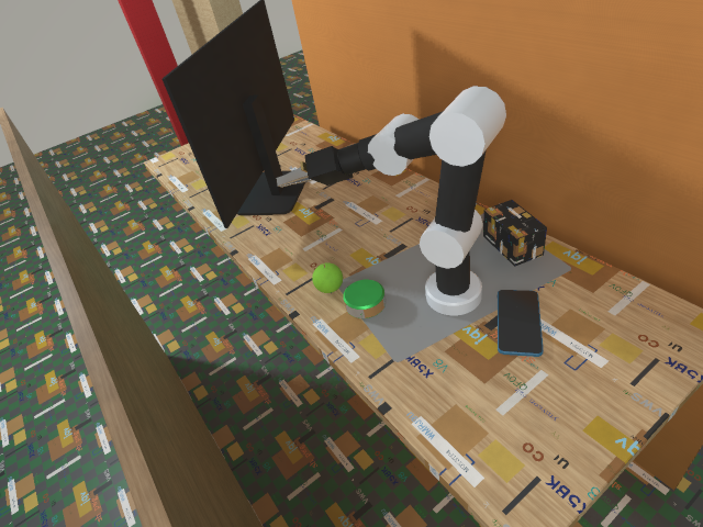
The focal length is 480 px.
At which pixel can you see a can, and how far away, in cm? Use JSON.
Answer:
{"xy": [365, 299], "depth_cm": 94.7}

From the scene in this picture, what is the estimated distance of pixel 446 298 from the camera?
0.91 m

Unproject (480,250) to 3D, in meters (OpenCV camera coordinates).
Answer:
(0.285, -0.028, 1.051)

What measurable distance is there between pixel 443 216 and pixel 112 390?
0.55 meters

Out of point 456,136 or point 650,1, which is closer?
point 456,136

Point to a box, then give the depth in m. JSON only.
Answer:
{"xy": [514, 232], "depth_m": 0.963}

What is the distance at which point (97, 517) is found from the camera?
1.63m

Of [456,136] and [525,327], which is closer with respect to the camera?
[456,136]

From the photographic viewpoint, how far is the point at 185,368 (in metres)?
2.08

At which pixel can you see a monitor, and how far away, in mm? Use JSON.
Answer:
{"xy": [237, 116], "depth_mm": 1166}

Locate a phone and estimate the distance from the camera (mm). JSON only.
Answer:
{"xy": [519, 323], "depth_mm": 872}

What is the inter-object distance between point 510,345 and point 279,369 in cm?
132.0

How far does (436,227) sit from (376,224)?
0.39 m

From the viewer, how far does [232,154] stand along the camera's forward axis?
114.0 centimetres

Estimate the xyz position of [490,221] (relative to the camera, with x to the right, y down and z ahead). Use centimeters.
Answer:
(29.9, -9.1, 102.6)

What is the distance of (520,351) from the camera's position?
825 mm

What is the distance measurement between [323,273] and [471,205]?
0.35 meters

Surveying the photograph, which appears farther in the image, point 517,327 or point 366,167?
point 366,167

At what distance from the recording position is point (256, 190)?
1.40 meters

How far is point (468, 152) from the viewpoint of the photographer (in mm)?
680

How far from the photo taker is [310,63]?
6.160 feet
